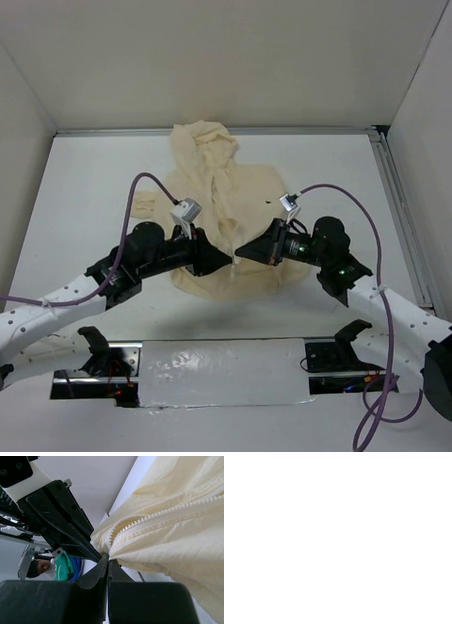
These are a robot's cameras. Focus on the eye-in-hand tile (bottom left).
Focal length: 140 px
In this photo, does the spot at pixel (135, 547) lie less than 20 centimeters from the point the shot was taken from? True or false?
True
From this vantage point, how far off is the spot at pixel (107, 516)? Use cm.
About 76.1 centimeters
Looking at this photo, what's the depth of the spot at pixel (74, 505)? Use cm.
About 18.6 centimeters
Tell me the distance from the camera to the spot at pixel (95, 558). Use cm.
About 16.8 centimeters
